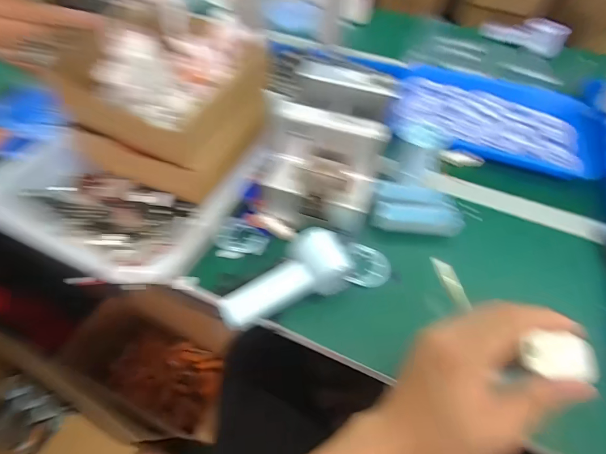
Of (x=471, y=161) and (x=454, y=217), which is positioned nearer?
(x=454, y=217)

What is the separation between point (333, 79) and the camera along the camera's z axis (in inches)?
16.88

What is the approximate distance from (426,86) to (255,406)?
730 millimetres

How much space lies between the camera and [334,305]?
44.2cm

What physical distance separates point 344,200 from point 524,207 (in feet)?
1.071

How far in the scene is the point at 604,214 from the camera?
49.7cm

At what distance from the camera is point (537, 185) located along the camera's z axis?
1.817ft

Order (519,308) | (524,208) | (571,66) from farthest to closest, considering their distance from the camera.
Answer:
(571,66), (524,208), (519,308)

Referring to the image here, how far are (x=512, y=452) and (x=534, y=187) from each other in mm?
470

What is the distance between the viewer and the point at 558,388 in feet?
0.714

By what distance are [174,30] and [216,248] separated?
10.99 inches

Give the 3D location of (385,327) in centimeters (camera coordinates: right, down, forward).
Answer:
(10.2, 12.6, 42.4)

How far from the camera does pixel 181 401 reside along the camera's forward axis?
36.84 inches

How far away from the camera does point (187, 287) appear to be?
40.9 cm

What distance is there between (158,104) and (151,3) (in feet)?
0.387

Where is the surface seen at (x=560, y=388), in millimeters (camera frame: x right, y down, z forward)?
(165, 103, 217)

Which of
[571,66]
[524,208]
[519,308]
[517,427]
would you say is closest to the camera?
[517,427]

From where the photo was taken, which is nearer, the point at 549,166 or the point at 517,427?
the point at 517,427

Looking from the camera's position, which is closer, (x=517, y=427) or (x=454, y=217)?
(x=517, y=427)

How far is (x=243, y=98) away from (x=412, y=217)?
0.270 meters

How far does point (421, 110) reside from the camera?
65.4 cm

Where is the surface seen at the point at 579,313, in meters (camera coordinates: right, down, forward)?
(0.339, 0.106, 0.418)

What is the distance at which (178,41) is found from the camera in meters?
0.420
